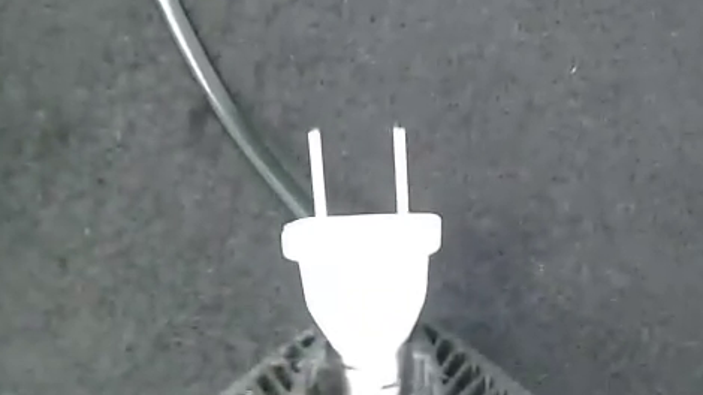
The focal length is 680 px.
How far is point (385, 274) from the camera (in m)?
0.11
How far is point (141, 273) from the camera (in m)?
0.15
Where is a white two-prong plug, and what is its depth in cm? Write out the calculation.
Pixel: (362, 264)
Endpoints: (301, 268), (425, 294)
Apparent span = sqrt((425 - 301)^2 + (294 - 268)^2) = 127 px
Real span ≈ 2.2 cm
Depth = focal length * real span / apparent span = 680 * 2.2 / 127 = 11.8 cm
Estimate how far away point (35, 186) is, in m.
0.15
